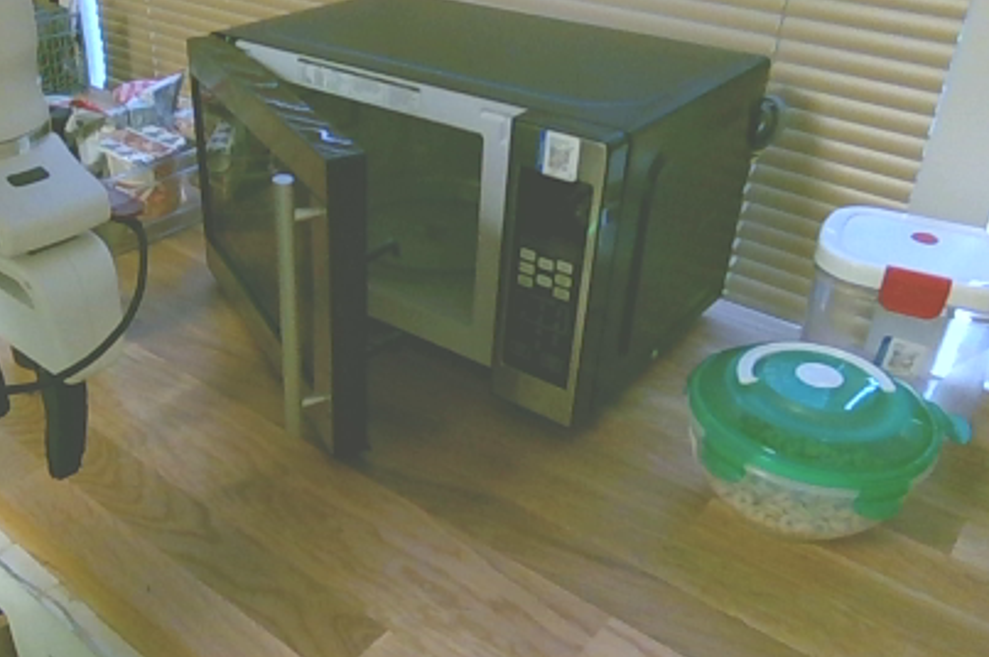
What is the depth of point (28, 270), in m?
0.488
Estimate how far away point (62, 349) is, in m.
0.505
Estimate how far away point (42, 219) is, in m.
0.484
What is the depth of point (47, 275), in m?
0.491
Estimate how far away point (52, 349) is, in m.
0.516
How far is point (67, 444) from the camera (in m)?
0.590
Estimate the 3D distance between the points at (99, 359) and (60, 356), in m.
0.022
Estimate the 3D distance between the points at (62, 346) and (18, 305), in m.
0.045
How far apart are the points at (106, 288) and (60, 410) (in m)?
0.099
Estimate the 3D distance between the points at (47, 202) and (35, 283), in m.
0.042
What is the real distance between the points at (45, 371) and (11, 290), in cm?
5.2
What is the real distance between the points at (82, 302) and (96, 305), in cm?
0.9
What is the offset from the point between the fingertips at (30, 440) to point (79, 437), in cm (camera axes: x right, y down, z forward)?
4.3, -0.6, -3.7
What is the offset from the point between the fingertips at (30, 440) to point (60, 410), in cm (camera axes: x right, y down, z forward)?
3.9, -2.5, -6.3
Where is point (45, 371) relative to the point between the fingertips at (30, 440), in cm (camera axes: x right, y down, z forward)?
3.7, -5.0, -8.2
